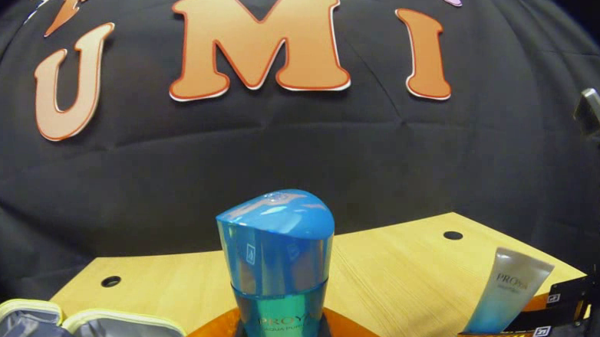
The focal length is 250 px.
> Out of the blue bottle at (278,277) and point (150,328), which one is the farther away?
The more distant is point (150,328).
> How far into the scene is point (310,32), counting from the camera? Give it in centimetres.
It's roughly 46.9cm from the lens.
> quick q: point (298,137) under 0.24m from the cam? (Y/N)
N.
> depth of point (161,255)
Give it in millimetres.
That's 527mm.
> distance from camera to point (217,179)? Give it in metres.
Depth: 0.510m.
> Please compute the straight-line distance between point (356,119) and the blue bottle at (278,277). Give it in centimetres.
Around 51.3cm.
